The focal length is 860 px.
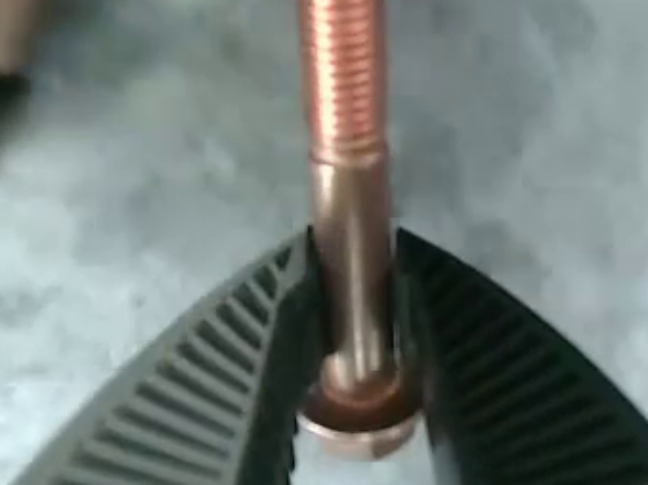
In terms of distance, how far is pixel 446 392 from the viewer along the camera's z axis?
99 mm

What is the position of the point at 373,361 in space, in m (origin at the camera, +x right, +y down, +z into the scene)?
(0.007, 0.017, 0.124)

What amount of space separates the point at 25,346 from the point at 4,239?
0.02 meters

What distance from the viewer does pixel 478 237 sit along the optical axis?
13.0cm

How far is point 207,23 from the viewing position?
10.6 centimetres

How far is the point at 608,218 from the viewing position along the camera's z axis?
4.99 inches

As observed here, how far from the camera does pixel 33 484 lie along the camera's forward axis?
91 millimetres

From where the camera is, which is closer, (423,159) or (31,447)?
(423,159)

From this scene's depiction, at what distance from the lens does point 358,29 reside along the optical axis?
0.329 ft

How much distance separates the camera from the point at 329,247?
11.7cm

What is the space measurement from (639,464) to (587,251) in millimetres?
52

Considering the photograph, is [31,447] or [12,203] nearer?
[12,203]

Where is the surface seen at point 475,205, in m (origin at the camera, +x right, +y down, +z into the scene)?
(0.022, -0.005, 0.125)

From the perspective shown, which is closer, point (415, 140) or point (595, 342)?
point (415, 140)

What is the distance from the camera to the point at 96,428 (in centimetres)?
9.7

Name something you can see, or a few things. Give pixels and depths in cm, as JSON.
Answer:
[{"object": "copper bolt", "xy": [341, 23], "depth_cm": 10.0}]

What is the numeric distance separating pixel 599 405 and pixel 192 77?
0.06 m

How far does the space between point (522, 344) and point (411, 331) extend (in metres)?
0.01
